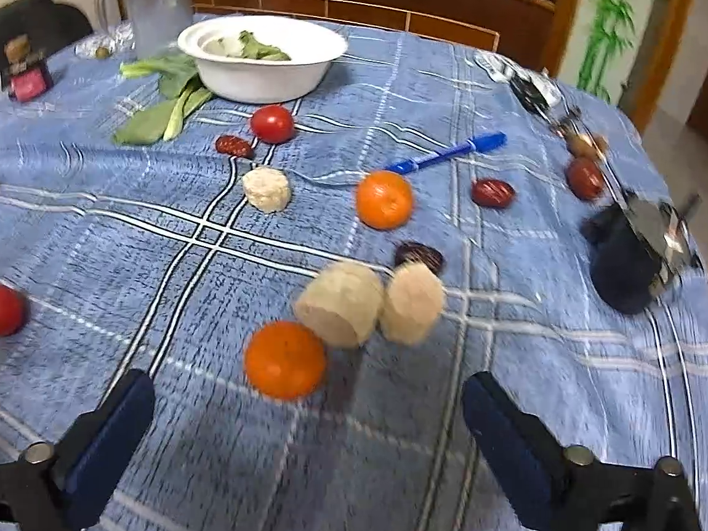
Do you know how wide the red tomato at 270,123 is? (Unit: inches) 1.2 inches
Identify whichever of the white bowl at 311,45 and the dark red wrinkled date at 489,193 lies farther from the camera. the white bowl
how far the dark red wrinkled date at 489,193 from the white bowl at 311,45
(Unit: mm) 226 millimeters
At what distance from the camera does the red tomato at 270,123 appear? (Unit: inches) 10.2 inches
